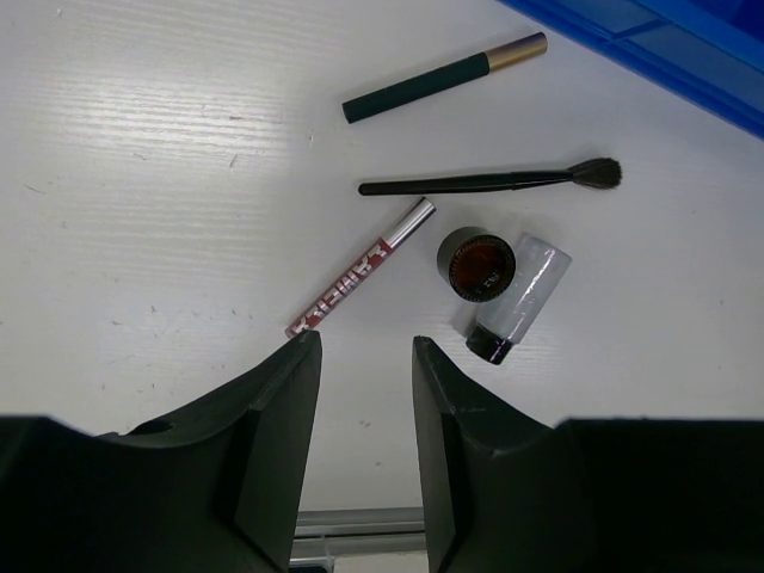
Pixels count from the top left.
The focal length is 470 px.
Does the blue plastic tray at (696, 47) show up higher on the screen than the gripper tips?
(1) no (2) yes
2
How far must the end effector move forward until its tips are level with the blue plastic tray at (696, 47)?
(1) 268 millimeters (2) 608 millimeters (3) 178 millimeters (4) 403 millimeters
3
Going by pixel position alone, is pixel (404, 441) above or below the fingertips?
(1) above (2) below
2
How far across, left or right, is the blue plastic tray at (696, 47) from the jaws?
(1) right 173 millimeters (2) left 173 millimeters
1
